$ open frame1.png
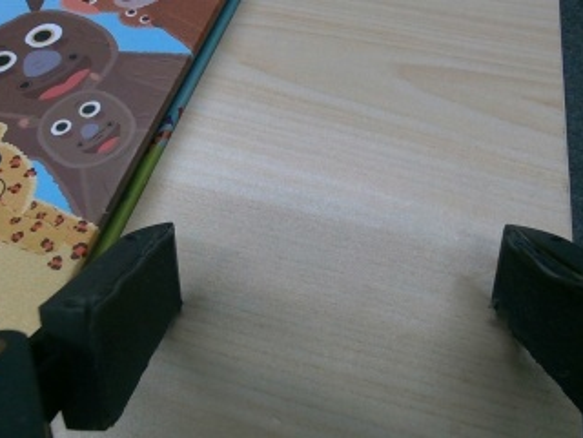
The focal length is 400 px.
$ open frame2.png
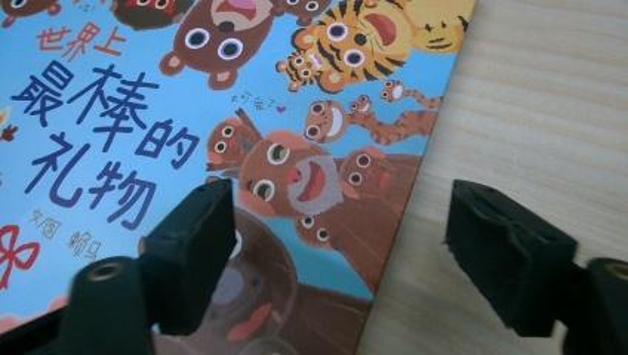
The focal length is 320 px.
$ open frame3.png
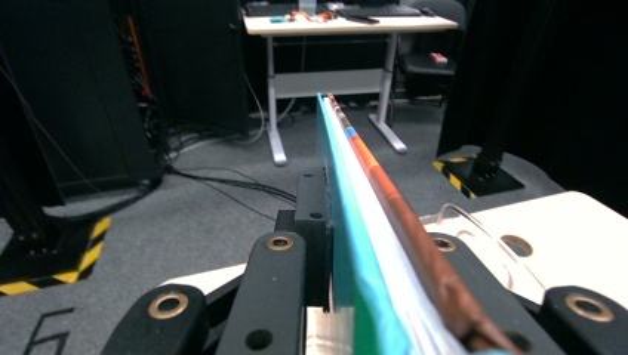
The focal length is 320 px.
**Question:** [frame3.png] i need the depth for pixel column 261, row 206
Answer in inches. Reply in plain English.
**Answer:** The distance from the camera to pixel column 261, row 206 is 61.7 inches.

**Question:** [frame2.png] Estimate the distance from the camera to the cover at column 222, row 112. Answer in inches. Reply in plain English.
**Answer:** The distance between the lens and the cover at column 222, row 112 is 5.6 inches.

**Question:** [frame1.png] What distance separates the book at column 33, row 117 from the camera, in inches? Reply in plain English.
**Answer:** The book at column 33, row 117 is at a depth of 4.9 inches.

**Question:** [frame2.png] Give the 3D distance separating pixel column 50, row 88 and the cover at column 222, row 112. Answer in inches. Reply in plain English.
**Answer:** Measured in 3D, the distance from pixel column 50, row 88 to the cover at column 222, row 112 is 3.7 inches.

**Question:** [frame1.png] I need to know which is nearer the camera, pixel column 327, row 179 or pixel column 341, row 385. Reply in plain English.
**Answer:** Of pixel column 327, row 179 and pixel column 341, row 385, the camera is closer to pixel column 341, row 385.

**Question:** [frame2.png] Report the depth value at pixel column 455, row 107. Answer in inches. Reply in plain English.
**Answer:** Pixel column 455, row 107 appears at a camera distance of 5.1 inches.

